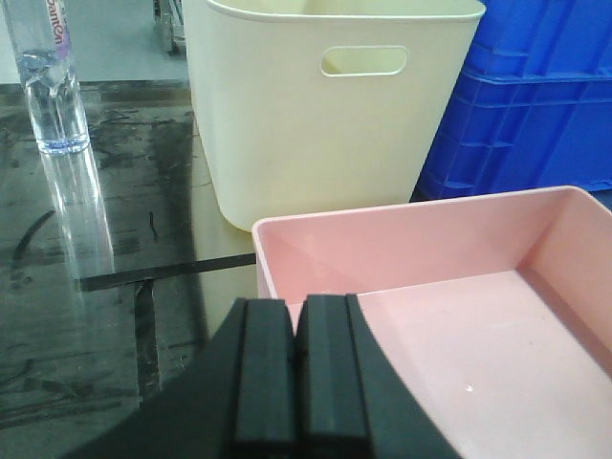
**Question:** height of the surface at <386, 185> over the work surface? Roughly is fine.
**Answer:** Around 6 cm.

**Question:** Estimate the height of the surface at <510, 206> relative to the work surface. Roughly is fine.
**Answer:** Around 9 cm.

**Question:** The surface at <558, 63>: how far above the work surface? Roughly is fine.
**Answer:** Around 18 cm.

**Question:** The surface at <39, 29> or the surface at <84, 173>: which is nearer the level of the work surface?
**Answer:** The surface at <84, 173>.

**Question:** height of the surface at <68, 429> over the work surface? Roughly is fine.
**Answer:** Around 0 cm.

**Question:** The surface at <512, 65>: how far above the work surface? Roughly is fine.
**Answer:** Around 18 cm.

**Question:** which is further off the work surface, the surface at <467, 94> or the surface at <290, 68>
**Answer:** The surface at <290, 68>.

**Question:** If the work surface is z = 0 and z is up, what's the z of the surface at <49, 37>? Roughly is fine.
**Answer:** Around 15 cm.

